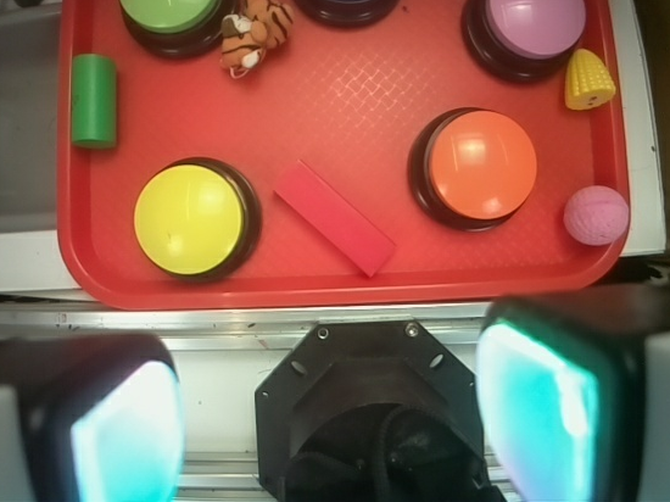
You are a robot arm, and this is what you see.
(1) Were this image turned on its side counterclockwise, would the yellow corn toy be shown below or above the orange dome button @ [479, 168]?
Solution: above
(2) To get the yellow corn toy out of the picture by the shortest sideways route, do I slide it left or right?
Solution: right
(3) Taking the top-left corner as the origin, which would have the maximum y pixel coordinate, the yellow corn toy or the orange dome button @ [479, 168]?
Solution: the orange dome button
